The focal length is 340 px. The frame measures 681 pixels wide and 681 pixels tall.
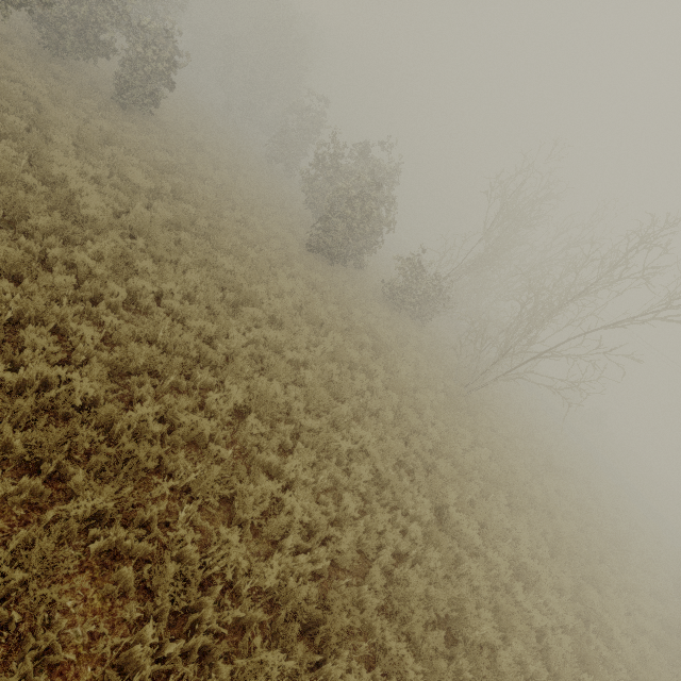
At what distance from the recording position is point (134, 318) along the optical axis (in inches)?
271

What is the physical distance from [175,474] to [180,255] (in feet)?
20.5

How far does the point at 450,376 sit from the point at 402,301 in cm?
528

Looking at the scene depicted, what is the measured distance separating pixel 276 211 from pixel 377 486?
718 inches

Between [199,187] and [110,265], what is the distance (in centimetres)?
929

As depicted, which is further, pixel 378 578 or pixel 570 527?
pixel 570 527

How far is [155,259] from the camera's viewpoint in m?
8.38

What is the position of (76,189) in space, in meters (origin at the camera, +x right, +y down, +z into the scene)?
(-6.35, -3.62, 8.18)

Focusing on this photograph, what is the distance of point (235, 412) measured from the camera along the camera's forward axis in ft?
22.1

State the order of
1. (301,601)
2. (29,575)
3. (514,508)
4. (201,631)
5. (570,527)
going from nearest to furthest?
(29,575), (201,631), (301,601), (514,508), (570,527)

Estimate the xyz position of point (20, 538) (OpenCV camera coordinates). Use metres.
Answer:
(-2.96, 1.84, 3.16)

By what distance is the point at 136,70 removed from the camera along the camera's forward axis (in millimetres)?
15867

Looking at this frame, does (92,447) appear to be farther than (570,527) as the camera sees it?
No

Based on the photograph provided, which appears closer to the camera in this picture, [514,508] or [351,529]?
[351,529]

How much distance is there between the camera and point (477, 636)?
591 cm

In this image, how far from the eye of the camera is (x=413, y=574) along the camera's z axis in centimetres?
566

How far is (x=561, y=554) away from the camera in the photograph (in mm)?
10172

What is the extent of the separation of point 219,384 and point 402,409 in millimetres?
5805

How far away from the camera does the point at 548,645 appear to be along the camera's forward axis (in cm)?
710

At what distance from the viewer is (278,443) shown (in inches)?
257

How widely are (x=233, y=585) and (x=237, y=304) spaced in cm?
678

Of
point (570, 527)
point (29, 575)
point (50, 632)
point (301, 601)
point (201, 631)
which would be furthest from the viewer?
point (570, 527)
